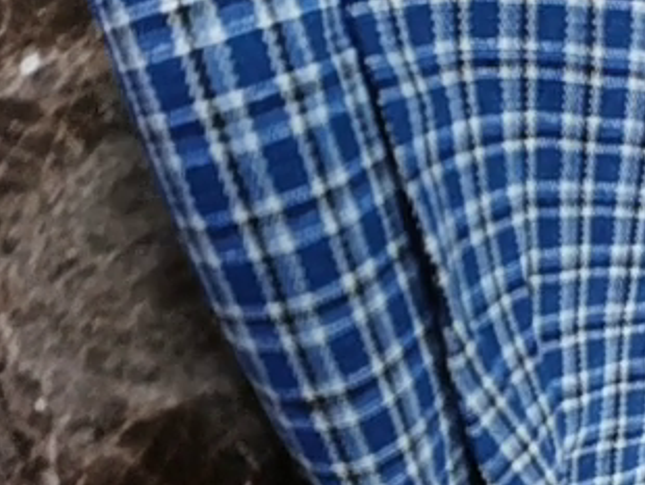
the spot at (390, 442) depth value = 0.075 m
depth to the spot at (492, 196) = 0.080 m
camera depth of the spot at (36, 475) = 0.074 m
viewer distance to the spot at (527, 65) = 0.078 m
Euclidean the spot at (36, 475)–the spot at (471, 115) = 0.064 m
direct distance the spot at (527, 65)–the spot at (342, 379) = 0.041 m
